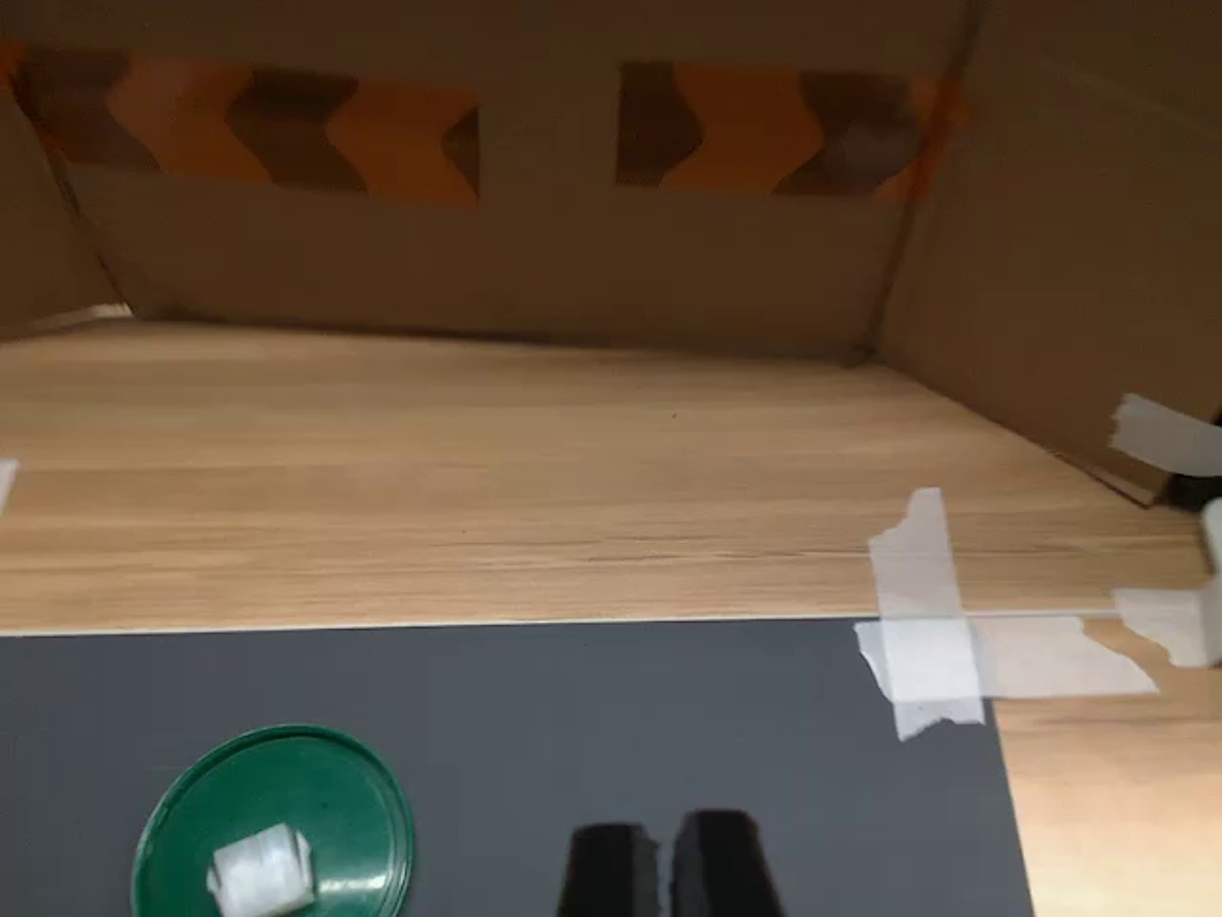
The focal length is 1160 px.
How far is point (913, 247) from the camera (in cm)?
43.4
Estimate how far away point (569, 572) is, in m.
0.438
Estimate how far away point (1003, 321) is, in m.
0.432
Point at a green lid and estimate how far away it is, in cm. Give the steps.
Position in the image: (312, 778)
Edges: (147, 821), (409, 821)
Span in pixels = 409 - 147 = 262 px
Actual span ≈ 8.5 cm
Depth = focal length × actual span / span in pixels = 1160 × 8.5 / 262 = 37.6 cm
